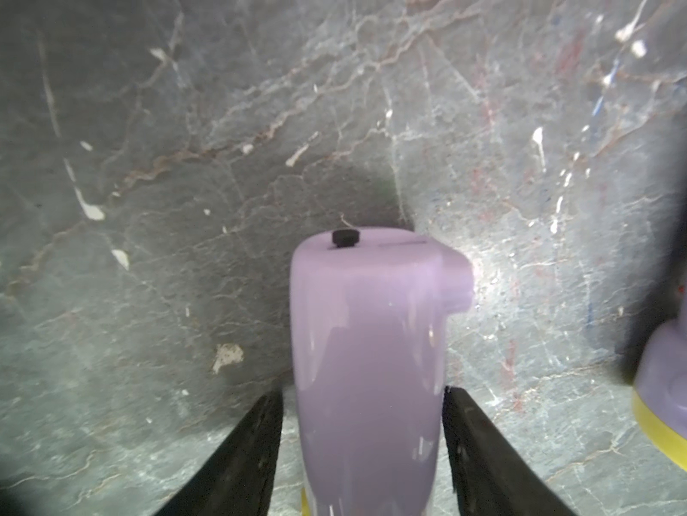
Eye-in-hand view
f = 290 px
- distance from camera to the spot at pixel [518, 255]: 0.09 m.
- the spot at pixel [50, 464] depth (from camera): 0.10 m.
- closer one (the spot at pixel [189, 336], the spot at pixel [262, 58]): The spot at pixel [262, 58].
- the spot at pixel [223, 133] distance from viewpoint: 0.07 m.
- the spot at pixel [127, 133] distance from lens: 0.07 m.
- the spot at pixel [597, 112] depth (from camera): 0.07 m.
